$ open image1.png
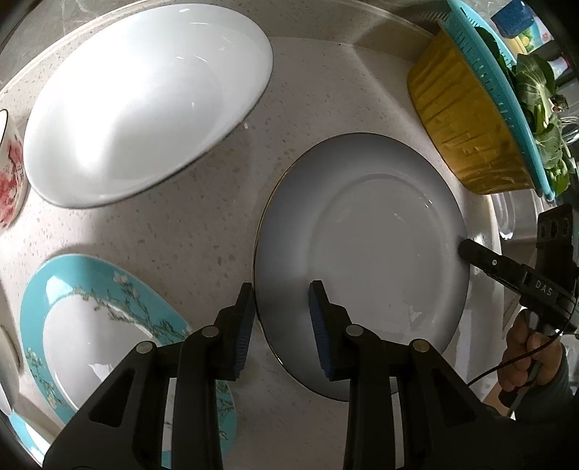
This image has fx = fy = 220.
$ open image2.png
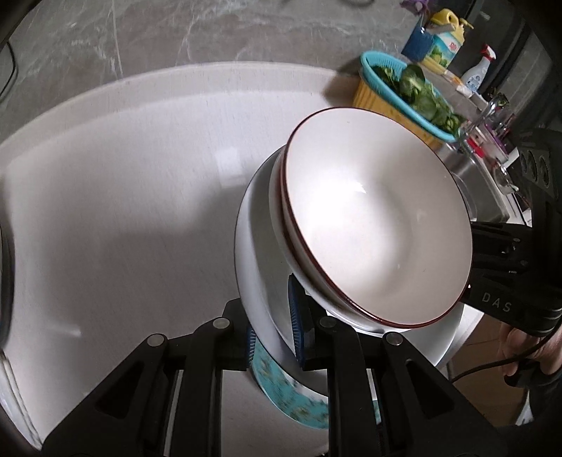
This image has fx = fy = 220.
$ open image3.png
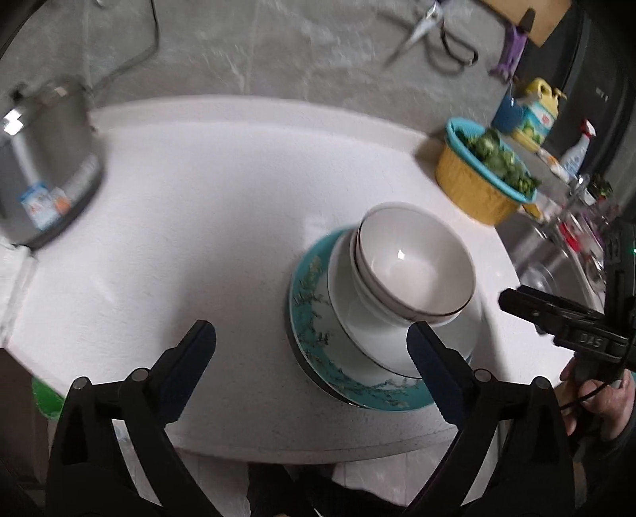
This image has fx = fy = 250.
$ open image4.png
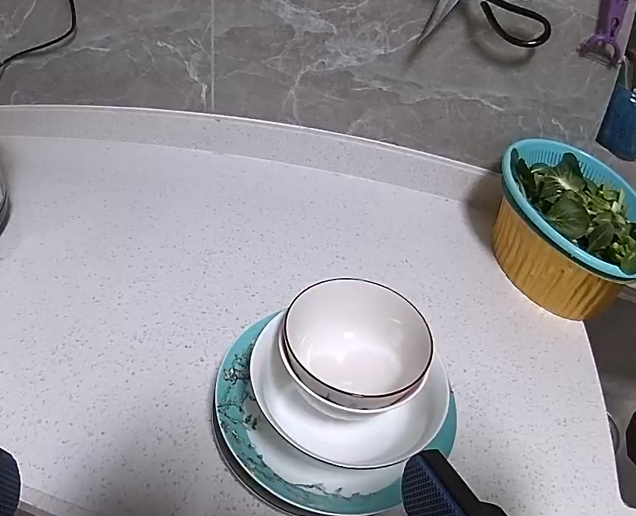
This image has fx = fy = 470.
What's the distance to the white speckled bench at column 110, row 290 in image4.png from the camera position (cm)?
Around 46.7 centimetres.
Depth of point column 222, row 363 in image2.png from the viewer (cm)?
6.5 centimetres.
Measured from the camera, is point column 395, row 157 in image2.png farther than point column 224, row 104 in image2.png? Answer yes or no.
no
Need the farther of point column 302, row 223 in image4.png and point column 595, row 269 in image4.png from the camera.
It would be point column 302, row 223 in image4.png.
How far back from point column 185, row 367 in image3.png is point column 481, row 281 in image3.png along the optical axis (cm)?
Approximately 20.6 centimetres.
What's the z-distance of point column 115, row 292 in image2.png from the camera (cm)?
18.1 centimetres, roughly.
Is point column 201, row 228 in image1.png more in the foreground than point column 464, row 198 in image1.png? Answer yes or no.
yes
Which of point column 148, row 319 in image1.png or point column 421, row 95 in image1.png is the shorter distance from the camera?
That would be point column 148, row 319 in image1.png.
